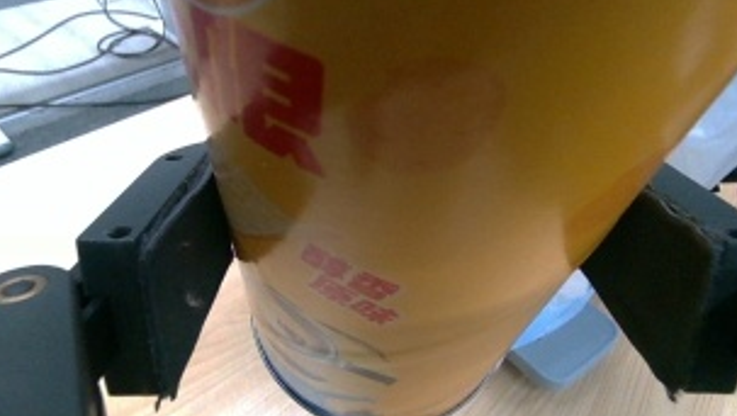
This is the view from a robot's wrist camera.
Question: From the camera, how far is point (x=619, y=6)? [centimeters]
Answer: 4.0cm

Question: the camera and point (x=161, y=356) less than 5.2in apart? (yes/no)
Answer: yes

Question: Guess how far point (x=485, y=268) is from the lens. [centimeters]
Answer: 6.8cm

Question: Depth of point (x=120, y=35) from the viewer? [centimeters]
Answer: 196.7cm

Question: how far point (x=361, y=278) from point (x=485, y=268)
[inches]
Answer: 0.6in

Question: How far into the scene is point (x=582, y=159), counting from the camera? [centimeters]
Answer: 5.4cm

